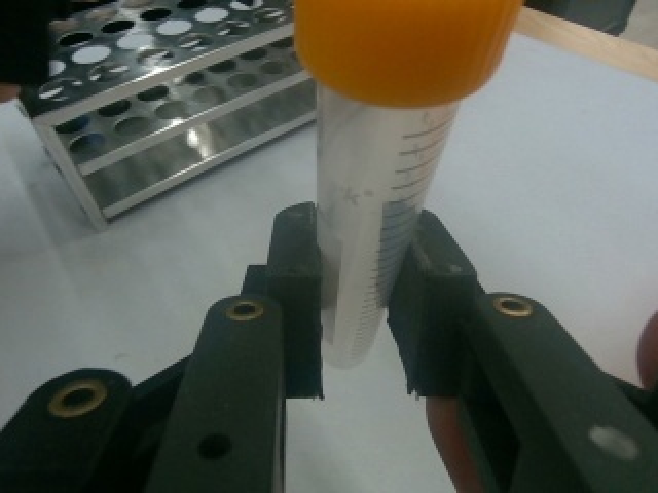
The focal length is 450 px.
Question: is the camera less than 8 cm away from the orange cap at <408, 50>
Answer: Yes.

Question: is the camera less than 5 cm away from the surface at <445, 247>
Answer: No.

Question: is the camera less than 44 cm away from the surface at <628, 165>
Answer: Yes.

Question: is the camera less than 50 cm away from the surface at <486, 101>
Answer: Yes.

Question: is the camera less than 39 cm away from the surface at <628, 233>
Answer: Yes.

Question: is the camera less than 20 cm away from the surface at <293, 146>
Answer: No.

